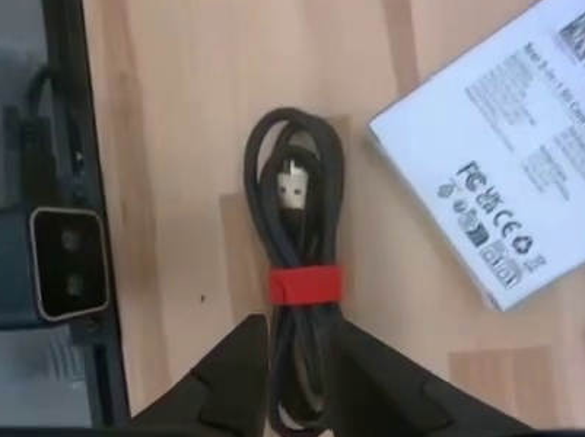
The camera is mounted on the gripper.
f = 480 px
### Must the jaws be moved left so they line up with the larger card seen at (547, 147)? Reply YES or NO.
NO

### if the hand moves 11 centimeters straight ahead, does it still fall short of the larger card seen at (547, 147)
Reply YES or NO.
NO

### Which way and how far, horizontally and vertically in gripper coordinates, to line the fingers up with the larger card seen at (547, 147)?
9.2 centimeters right, then 3.2 centimeters up

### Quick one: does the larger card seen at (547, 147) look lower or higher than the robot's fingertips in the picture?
higher

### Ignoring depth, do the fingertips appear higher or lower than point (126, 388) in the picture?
higher

